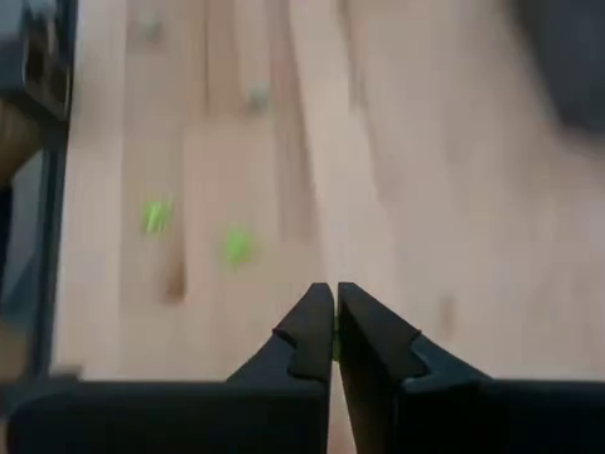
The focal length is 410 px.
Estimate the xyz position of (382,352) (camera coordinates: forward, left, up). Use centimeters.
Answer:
(6.8, -1.3, -2.1)

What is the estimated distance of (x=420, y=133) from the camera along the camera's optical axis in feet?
0.97

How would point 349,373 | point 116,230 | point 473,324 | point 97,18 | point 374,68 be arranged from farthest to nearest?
point 97,18 → point 374,68 → point 116,230 → point 473,324 → point 349,373

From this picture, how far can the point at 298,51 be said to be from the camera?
1.069 ft

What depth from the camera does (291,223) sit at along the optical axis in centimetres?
28.4

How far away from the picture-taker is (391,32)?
0.33 metres

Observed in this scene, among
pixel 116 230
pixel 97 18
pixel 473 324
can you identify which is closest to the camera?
pixel 473 324

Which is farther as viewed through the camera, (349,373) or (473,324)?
(473,324)

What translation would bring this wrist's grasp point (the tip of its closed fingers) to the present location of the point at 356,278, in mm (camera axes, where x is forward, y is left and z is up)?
(160, -27, -15)

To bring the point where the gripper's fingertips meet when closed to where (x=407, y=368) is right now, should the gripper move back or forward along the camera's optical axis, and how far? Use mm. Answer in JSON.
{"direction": "back", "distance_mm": 46}

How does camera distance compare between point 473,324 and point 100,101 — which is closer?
point 473,324

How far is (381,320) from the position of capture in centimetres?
8.2

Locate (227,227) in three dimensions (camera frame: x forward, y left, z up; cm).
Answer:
(28.6, 5.3, 0.0)

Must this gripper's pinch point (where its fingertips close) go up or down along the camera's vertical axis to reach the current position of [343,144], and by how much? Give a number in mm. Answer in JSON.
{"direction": "up", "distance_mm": 78}

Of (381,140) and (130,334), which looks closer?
(130,334)

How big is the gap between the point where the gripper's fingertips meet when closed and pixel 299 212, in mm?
179

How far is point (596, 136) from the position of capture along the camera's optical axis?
0.29m

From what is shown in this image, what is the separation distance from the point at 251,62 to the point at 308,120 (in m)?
0.07

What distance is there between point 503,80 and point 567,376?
20.6 centimetres

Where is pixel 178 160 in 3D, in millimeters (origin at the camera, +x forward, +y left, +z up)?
(304, 93, 49)

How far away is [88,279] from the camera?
282 mm

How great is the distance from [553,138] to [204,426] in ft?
1.06

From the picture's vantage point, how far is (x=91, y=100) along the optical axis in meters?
0.33

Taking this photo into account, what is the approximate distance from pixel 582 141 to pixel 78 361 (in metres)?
0.37

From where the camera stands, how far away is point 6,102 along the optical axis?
0.934ft

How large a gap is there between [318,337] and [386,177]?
229 mm

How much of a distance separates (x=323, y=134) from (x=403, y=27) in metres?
0.11
